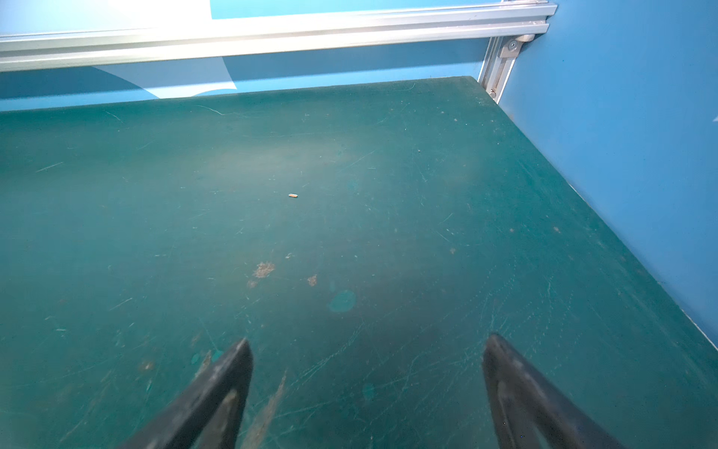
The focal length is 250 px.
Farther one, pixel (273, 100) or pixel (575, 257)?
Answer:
pixel (273, 100)
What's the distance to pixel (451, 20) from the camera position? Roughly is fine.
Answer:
0.32 metres
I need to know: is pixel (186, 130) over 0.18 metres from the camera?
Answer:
yes
